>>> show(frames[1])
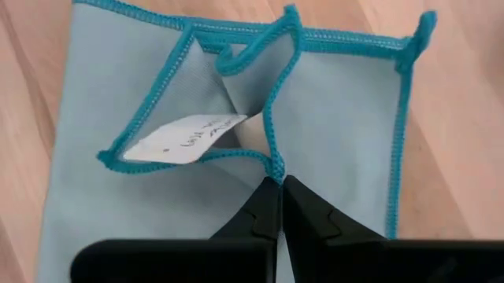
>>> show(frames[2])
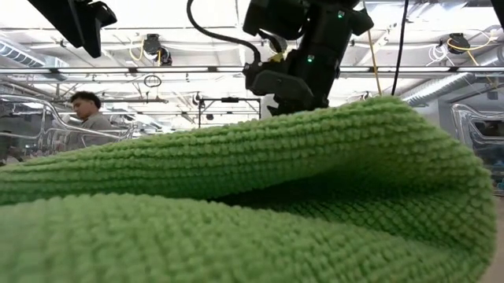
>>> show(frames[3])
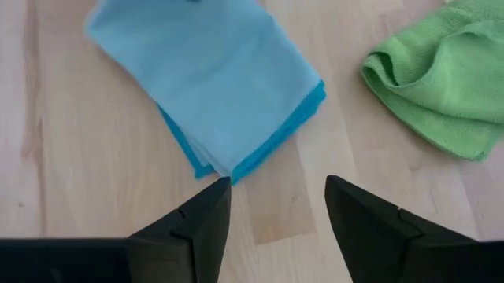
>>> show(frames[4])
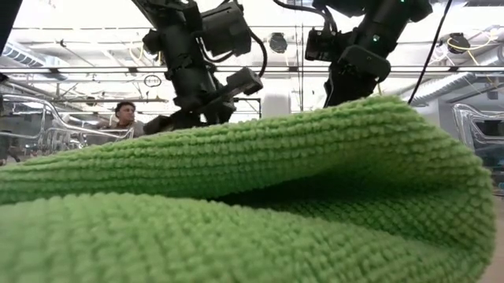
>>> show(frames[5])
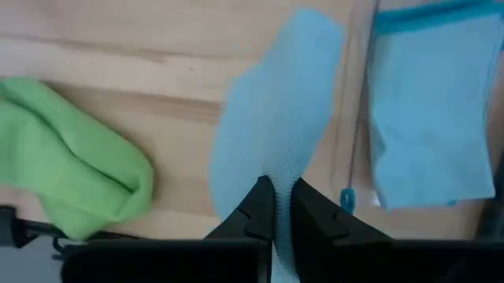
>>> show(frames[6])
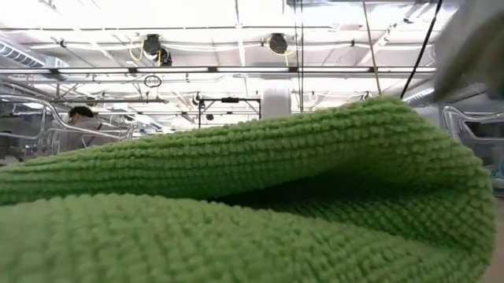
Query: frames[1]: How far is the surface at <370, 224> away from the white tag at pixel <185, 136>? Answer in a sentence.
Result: The estimated distance from the white tag at pixel <185, 136> to the surface at <370, 224> is 10.7 centimeters.
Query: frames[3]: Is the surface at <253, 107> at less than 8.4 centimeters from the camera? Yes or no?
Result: no
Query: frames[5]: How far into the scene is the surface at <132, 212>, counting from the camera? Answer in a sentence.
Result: The surface at <132, 212> is at a depth of 29.0 centimeters.
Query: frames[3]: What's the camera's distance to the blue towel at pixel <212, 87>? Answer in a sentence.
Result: From the lens, the blue towel at pixel <212, 87> is about 19.8 centimeters away.
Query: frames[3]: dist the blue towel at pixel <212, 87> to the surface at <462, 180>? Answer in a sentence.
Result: The blue towel at pixel <212, 87> and the surface at <462, 180> sit about 23.0 centimeters from each other.
